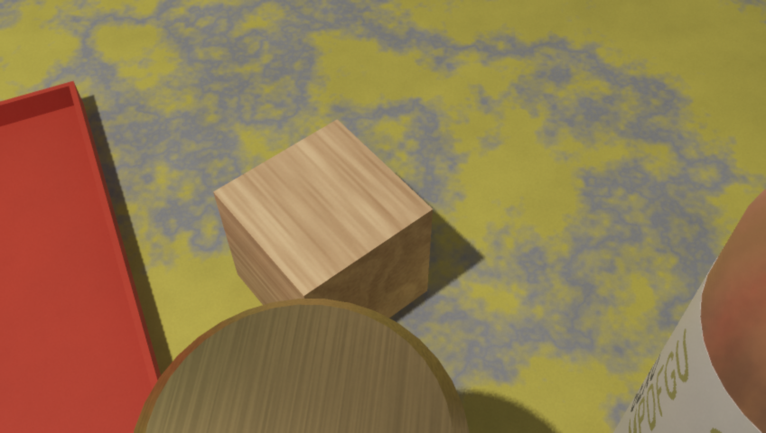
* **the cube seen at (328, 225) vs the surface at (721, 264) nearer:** the surface at (721, 264)
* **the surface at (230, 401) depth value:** 18 centimetres
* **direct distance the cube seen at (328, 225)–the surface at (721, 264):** 14 centimetres
